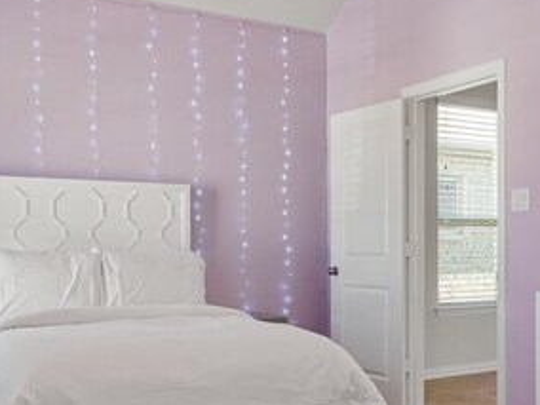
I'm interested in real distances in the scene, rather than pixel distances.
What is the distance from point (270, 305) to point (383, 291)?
94 centimetres

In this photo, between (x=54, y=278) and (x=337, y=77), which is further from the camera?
(x=337, y=77)

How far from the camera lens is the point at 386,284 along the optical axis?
180 inches

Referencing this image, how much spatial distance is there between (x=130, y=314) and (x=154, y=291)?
538 millimetres

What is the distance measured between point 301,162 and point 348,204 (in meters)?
0.61

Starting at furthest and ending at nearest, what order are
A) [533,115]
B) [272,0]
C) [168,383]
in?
[272,0] > [533,115] > [168,383]

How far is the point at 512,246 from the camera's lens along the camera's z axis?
3.74 m

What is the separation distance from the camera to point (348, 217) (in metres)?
4.95

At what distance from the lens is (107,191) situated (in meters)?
4.65

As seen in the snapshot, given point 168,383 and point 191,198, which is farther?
point 191,198

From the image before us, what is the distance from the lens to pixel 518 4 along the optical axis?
379cm

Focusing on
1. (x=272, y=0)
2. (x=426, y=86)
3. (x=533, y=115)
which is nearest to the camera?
(x=533, y=115)

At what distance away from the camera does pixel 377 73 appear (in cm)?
490

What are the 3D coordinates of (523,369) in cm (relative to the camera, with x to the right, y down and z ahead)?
(129, 85, 362)

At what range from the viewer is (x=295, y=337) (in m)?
3.06

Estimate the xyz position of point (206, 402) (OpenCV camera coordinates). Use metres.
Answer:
(-0.23, 0.74, 2.72)

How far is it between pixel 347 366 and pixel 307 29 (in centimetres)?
307

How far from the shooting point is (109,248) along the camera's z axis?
15.0ft

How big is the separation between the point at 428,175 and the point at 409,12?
1.56 metres

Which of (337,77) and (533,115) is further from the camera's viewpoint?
(337,77)

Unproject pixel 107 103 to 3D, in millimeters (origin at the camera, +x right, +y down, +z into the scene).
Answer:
(-992, -603, 4774)

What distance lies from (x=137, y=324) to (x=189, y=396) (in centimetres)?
78

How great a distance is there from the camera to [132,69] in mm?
4868
